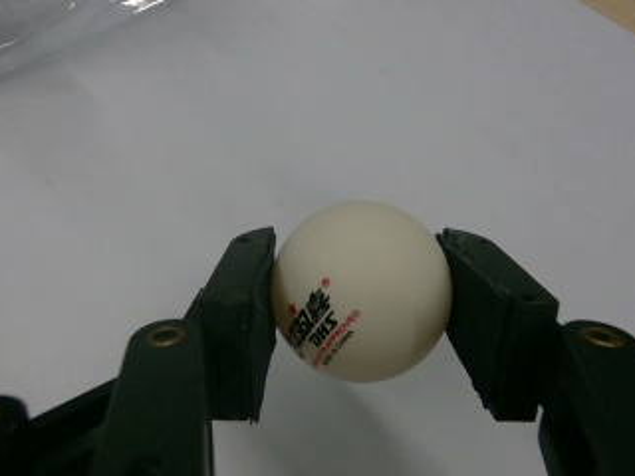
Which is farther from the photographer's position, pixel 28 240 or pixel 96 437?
pixel 28 240

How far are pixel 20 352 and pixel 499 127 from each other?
21.5cm

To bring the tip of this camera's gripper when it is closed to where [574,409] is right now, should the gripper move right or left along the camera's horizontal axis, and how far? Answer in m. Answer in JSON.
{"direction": "right", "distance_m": 0.027}

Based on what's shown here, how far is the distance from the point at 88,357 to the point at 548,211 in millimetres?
188

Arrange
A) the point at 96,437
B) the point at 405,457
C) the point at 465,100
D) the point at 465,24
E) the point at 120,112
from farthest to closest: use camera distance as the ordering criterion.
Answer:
the point at 465,24, the point at 465,100, the point at 120,112, the point at 405,457, the point at 96,437

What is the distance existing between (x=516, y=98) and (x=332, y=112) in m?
0.096

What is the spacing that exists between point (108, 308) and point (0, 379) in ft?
0.121

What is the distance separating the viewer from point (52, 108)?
188 mm

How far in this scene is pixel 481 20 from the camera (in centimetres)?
24.2

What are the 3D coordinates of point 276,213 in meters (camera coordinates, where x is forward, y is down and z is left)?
(0.173, -0.010, 0.016)

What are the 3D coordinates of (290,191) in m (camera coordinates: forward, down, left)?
(0.179, -0.019, 0.011)

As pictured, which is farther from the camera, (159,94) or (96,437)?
(159,94)

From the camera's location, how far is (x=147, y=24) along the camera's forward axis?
0.712 ft

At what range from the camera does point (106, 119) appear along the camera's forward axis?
0.188m

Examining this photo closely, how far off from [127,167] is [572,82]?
22.4 cm

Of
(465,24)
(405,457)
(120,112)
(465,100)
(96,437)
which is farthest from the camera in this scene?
(465,24)

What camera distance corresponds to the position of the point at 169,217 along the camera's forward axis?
16.9cm

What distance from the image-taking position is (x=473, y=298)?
7.9 cm

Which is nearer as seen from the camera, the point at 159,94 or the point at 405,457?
the point at 405,457

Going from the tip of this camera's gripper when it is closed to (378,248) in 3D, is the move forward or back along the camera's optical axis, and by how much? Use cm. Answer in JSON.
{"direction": "back", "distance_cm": 3.6}

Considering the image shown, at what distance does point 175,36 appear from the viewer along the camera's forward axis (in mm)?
215

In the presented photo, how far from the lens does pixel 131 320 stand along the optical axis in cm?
14.9

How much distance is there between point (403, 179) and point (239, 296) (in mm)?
131

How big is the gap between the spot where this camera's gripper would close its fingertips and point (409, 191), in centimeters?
8.2

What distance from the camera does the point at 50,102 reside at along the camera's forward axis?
0.623ft

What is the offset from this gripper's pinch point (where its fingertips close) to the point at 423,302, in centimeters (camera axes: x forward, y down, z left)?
(-3.6, 0.5, -0.9)

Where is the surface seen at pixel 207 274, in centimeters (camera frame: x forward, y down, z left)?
(15.9, 1.3, 4.0)
